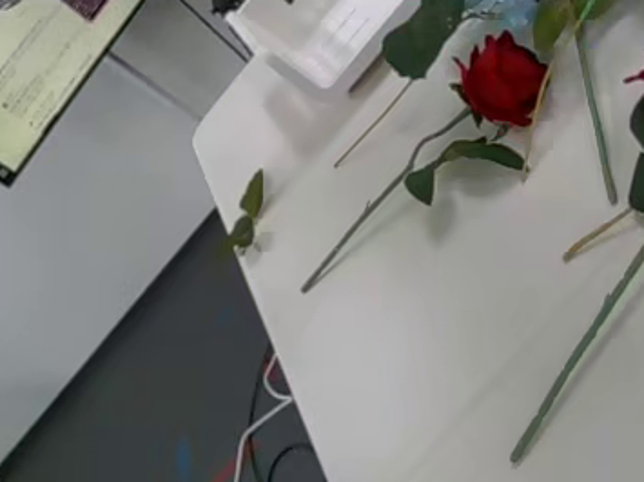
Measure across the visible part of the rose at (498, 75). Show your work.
Actual size: about 6.9 cm
Edge pixels: (486, 117), (511, 36)
Size in the image = sqrt((511 - 486)^2 + (117 - 36)^2) = 85 px
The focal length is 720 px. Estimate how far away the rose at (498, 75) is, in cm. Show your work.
Distance from the camera = focal length * actual size / size in the image = 720 * 6.9 / 85 = 58.4 cm
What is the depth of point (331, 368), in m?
0.61
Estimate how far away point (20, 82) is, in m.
2.02
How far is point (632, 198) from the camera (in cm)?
46.3
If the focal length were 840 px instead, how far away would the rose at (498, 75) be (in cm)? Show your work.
Distance from the camera = focal length * actual size / size in the image = 840 * 6.9 / 85 = 68.2 cm
